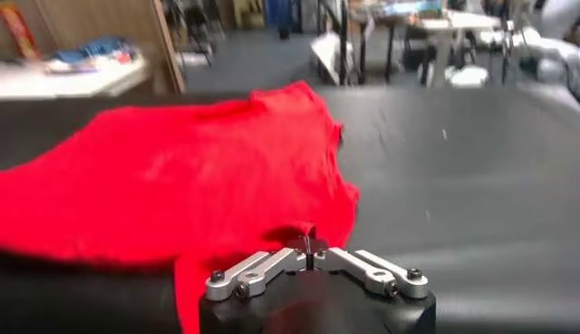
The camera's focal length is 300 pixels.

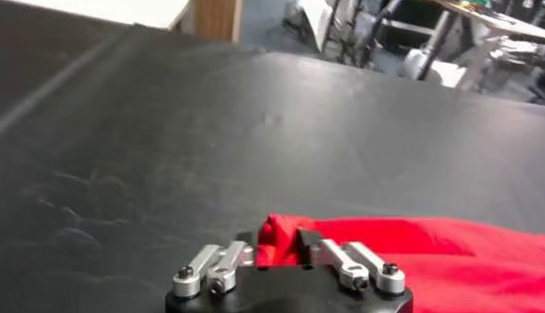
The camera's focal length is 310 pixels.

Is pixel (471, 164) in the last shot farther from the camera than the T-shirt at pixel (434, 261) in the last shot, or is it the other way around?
Pixel (471, 164) in the last shot
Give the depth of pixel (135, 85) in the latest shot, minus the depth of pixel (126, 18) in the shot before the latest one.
-1.056 m
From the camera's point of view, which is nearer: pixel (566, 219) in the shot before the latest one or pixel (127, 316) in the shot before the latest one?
Pixel (127, 316) in the shot before the latest one
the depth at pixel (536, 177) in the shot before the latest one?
0.411 m
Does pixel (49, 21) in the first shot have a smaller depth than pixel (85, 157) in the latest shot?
No
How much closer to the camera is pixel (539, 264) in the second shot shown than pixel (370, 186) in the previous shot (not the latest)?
0.175 m
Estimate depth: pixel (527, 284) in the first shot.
0.271 m
